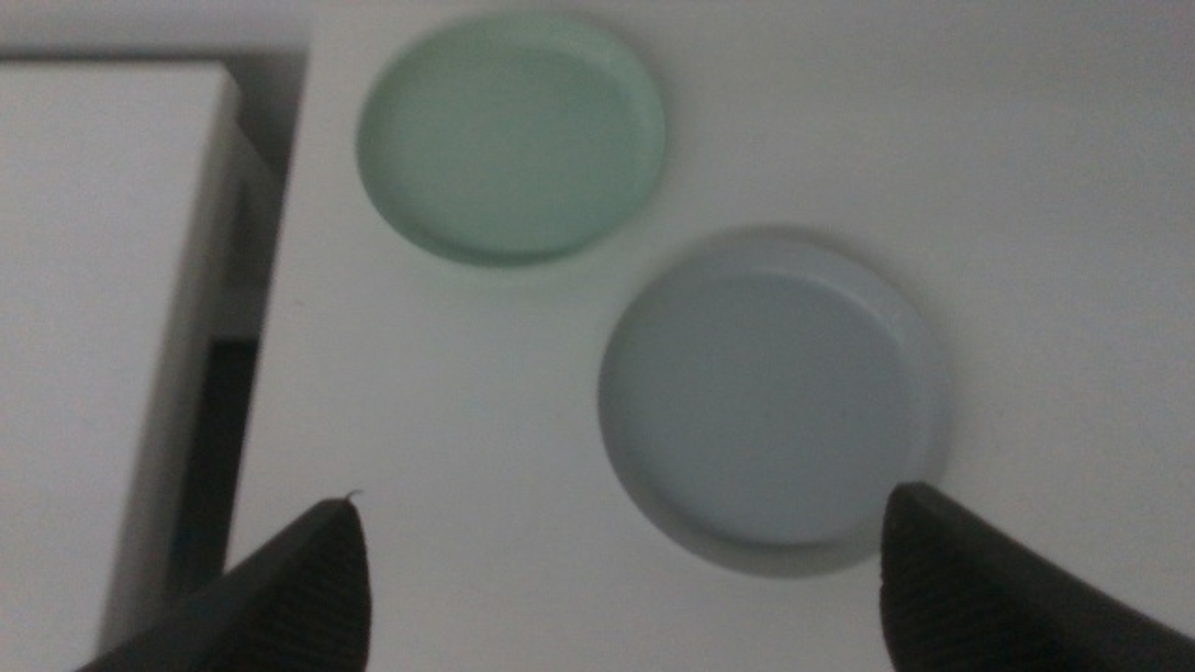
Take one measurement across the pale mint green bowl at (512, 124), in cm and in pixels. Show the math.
Actual size ≈ 18.6 cm
Edges: (357, 138), (663, 138)
Size in pixels = 663 − 357 = 306 px
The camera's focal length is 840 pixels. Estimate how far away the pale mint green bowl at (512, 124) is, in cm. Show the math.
Depth = focal length × actual size ÷ size in pixels = 840 × 18.6 ÷ 306 = 51.1 cm
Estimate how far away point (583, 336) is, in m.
0.48
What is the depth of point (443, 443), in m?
0.46
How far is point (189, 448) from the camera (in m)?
0.50
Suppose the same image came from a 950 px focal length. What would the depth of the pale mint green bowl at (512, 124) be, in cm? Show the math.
Depth = focal length × actual size ÷ size in pixels = 950 × 18.6 ÷ 306 = 57.7 cm
